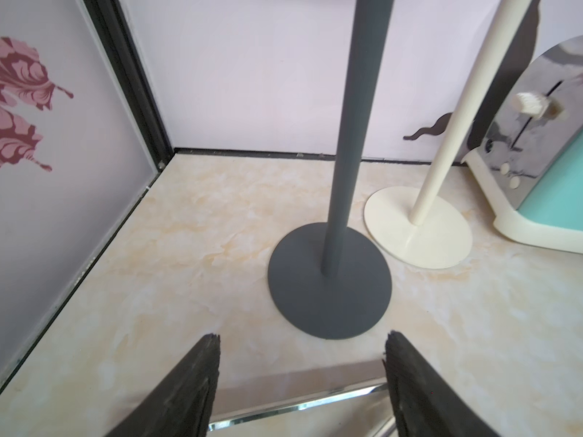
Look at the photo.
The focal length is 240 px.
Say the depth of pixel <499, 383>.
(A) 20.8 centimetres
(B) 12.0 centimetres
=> A
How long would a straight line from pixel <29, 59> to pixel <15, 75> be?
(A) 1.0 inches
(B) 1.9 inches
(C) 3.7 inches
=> A
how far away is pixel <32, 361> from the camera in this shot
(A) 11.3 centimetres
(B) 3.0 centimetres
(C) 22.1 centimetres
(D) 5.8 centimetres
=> C
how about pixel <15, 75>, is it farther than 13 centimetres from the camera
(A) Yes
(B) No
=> A
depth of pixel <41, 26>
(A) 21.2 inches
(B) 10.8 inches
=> B
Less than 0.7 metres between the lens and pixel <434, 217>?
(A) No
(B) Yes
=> B
